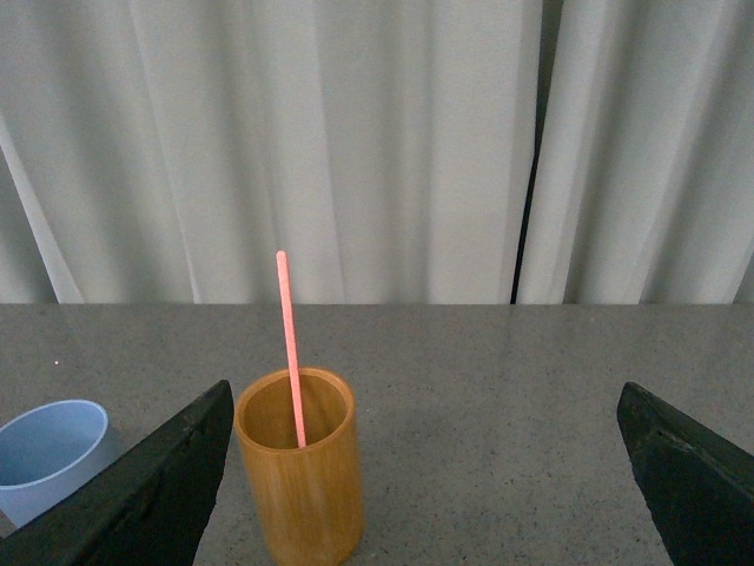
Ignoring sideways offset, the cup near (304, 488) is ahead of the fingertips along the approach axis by four inches.
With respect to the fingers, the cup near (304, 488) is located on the left.
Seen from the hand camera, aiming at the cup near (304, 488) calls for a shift down.
